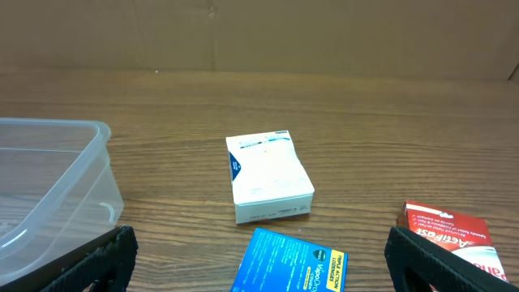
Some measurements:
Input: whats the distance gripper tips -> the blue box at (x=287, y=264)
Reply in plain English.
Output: I'd put it at 13.2 cm.
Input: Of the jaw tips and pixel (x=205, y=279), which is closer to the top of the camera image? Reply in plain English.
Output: The jaw tips are nearer the top of the camera image than pixel (x=205, y=279).
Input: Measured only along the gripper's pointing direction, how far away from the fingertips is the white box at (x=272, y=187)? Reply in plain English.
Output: Roughly 14.8 cm ahead of the tips.
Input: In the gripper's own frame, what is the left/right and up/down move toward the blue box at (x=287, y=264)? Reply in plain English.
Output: Move the gripper 2.4 cm right and 10.2 cm down.
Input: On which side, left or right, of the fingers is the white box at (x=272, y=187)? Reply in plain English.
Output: Right, no doubt.
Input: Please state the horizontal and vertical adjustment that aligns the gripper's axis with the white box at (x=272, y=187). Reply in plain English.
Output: Go 1.5 cm right and 7.6 cm down.
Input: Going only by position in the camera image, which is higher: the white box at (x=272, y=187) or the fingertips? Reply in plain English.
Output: In the camera image, the white box at (x=272, y=187) appears higher than the fingertips.
